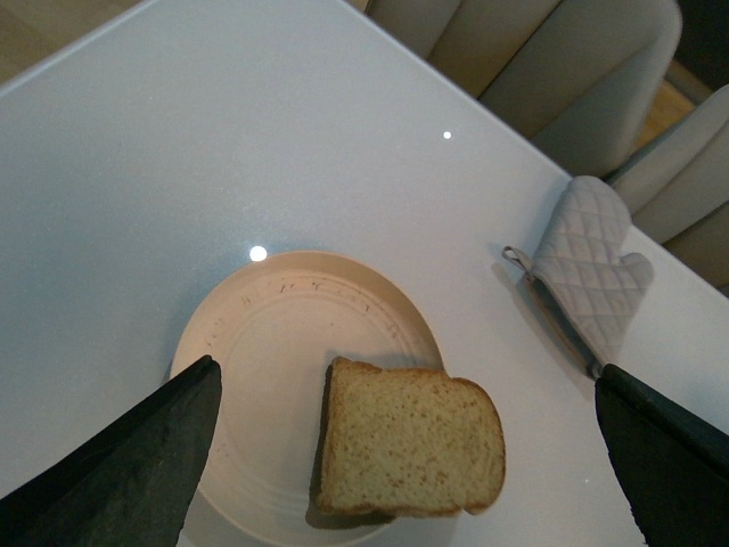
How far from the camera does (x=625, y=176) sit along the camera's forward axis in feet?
2.217

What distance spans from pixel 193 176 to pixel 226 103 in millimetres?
99

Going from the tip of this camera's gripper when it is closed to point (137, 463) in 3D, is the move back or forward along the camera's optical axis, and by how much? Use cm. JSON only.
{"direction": "back", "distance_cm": 3.2}

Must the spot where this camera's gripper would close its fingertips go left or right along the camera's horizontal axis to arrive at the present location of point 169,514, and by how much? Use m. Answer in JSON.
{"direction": "left", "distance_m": 0.044}

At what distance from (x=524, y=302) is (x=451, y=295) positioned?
95mm

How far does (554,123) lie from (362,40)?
361 mm

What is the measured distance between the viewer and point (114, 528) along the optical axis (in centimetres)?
6.6

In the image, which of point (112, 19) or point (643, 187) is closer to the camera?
point (112, 19)

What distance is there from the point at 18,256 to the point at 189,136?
177mm

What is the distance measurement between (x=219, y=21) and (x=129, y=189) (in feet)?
0.806

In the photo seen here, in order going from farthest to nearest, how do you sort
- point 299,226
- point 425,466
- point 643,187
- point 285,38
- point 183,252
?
1. point 643,187
2. point 285,38
3. point 299,226
4. point 183,252
5. point 425,466

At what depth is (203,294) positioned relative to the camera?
367 millimetres

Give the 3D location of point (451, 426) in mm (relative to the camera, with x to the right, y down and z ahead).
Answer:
(67, 113, 347)

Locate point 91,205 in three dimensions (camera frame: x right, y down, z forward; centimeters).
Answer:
(-21.9, -5.9, 36.3)

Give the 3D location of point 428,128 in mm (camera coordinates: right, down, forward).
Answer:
(81, -188, 565)

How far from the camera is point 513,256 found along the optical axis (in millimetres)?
518

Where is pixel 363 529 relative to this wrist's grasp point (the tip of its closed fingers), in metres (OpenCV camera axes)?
(-0.009, 0.150, 0.209)

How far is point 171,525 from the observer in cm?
8.2

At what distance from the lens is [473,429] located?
13.75 inches

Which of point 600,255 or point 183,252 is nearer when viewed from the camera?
point 183,252

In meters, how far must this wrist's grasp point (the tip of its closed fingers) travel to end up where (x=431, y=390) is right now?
0.270

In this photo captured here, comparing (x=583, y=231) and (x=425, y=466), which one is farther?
(x=583, y=231)

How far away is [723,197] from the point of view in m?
0.733

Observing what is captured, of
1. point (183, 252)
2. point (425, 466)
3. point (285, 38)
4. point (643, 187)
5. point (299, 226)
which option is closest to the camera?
point (425, 466)

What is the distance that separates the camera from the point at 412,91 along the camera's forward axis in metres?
0.583

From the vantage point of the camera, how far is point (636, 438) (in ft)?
0.279

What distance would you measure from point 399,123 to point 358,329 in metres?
0.279
